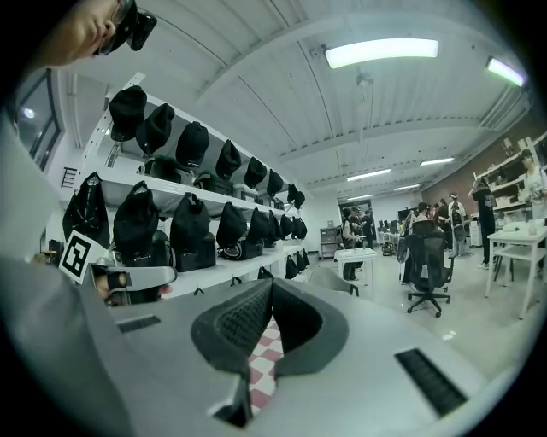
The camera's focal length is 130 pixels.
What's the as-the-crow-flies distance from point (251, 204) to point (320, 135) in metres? 2.08
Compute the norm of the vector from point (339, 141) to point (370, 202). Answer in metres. 3.22
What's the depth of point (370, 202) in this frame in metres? 4.06
